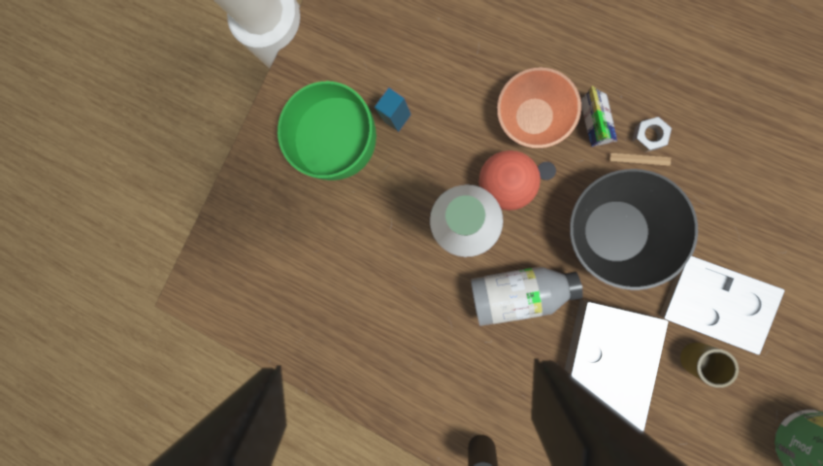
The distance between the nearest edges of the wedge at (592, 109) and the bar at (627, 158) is 1.3 centimeters.
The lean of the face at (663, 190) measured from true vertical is 24°.
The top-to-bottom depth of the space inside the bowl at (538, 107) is 3.2 centimeters.
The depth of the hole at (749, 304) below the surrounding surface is 0.5 centimeters.
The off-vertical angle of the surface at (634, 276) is 26°.
